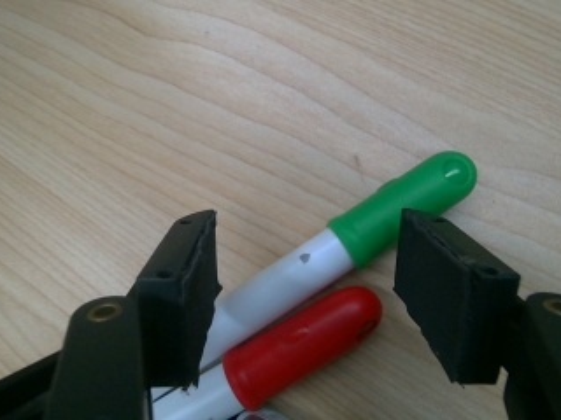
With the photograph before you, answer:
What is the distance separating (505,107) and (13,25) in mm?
191

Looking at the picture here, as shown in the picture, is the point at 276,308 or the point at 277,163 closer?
the point at 276,308

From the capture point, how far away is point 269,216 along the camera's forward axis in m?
0.128

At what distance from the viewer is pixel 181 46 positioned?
144 mm

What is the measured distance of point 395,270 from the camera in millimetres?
112

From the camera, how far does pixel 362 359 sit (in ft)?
0.382

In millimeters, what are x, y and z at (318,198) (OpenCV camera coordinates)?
(13, -4, 128)

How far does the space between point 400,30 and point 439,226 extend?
0.089 metres

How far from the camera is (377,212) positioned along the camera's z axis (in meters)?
0.112

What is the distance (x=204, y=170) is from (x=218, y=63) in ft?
0.137

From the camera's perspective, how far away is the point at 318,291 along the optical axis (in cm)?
11.2

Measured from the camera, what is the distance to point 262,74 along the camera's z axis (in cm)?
13.9

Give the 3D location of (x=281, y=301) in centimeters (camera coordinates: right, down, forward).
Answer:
(0.0, 2.6, 10.7)

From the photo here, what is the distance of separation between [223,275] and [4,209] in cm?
8.5

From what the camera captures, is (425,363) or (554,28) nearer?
(425,363)

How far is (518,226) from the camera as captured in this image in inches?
4.79

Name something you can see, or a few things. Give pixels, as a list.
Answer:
- green-capped marker (395,205)
